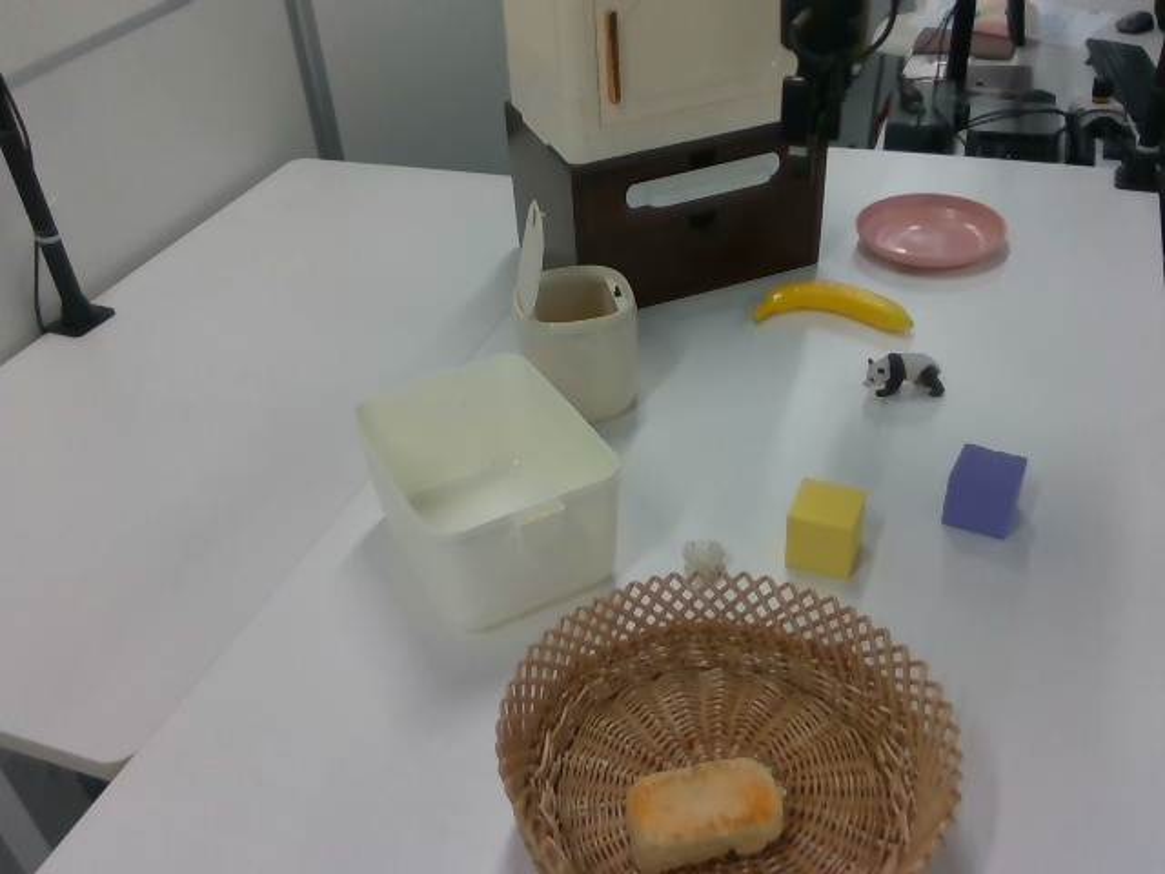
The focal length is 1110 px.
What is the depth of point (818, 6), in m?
0.990
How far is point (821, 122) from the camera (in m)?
1.136
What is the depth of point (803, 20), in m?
1.002
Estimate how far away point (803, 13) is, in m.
1.000
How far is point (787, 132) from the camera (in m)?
1.040
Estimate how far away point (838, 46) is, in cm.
101.1
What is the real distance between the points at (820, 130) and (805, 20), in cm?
15.9
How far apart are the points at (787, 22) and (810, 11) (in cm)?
2.3
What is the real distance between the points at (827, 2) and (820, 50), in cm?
4.0
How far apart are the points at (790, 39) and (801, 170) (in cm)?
12.1
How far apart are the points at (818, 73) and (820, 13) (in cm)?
5.5
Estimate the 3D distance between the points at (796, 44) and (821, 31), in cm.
2.7
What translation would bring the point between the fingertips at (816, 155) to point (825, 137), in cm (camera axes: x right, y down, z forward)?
1.5, -2.6, 2.8
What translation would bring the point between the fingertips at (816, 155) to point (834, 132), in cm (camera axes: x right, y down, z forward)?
2.3, -2.9, 2.0
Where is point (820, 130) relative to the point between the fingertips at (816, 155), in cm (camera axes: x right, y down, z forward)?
0.9, -3.3, 2.6
